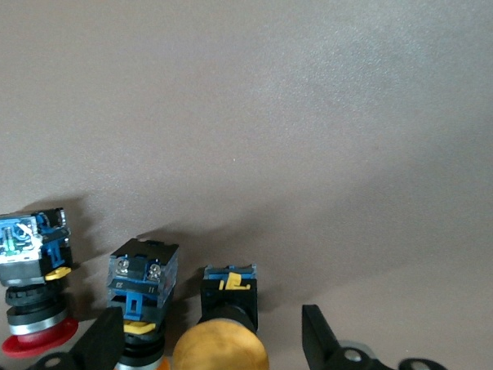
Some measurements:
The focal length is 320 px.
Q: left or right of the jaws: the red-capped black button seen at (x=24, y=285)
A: left
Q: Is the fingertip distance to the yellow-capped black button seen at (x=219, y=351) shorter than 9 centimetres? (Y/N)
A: Y
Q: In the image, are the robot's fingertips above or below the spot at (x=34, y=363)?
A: above
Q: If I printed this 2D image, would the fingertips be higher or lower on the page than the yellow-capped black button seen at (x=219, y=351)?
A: higher
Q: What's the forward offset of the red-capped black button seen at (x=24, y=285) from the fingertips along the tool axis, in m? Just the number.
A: 0.007
